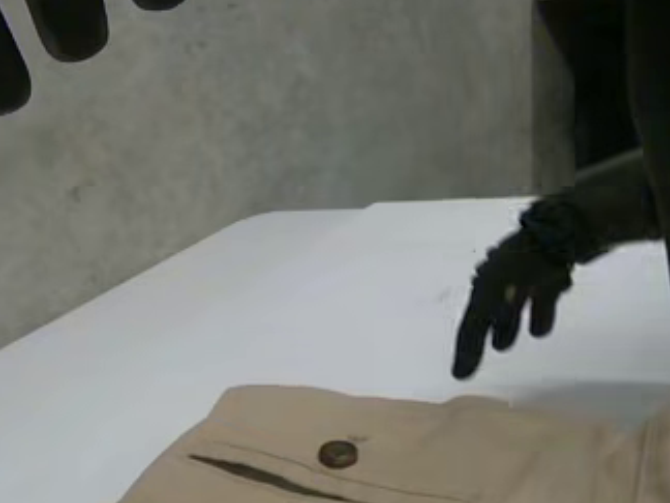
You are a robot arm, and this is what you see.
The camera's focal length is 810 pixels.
**Let me know whether point column 493, row 73 is farther from the camera than 84 cm.**
Yes

**Let me know whether point column 522, row 392 is farther from the camera than 100 cm.**
No

**Let me know whether point column 602, row 19 is farther from the camera than 400 cm.**
No

**Let me know whether point column 325, row 330 is farther from the camera than 93 cm.**
No

**Let me know whether point column 298, row 189 is farther from the camera than 45 cm.**
Yes

**Let me know whether point column 503, row 326 is farther from the camera than 90 cm.**
No

